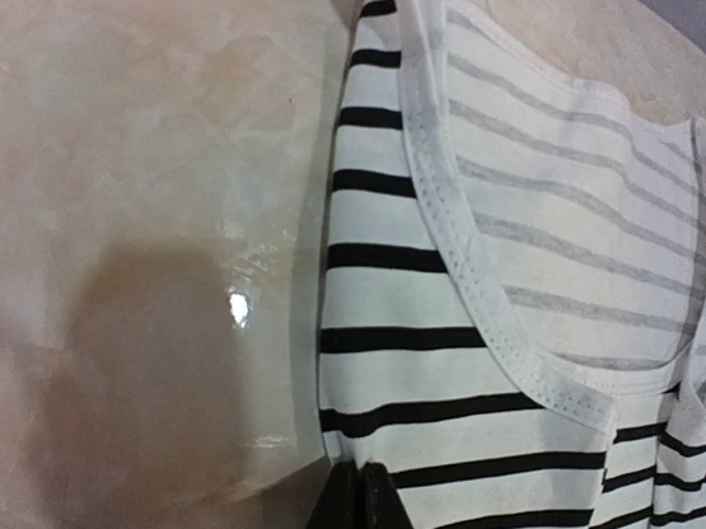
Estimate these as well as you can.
[INFO] farthest of point x=609, y=48 and the striped cloth near x=514, y=279: Point x=609, y=48
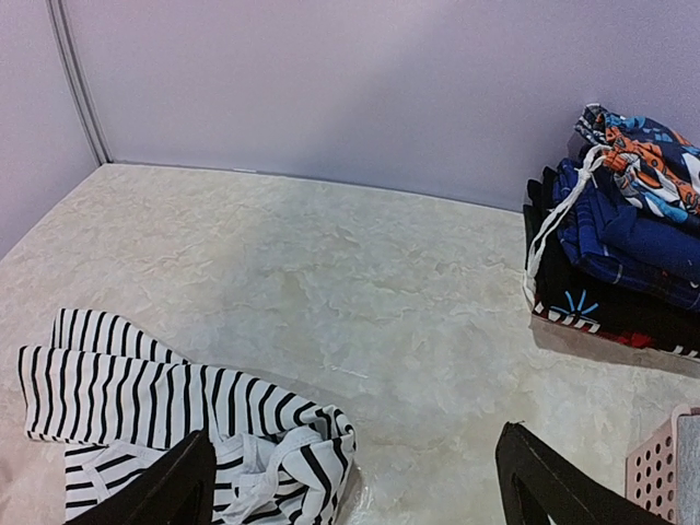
[INFO] farthest of the wall near x=623, y=66 and the striped cloth near x=165, y=428: The wall
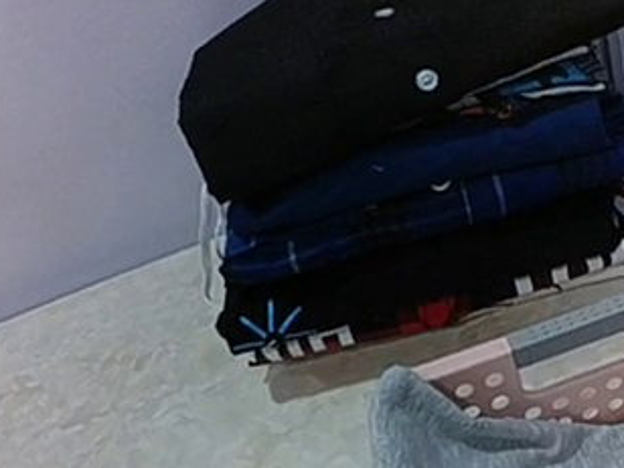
[INFO] farthest of point x=574, y=385 and point x=5, y=351: Point x=5, y=351
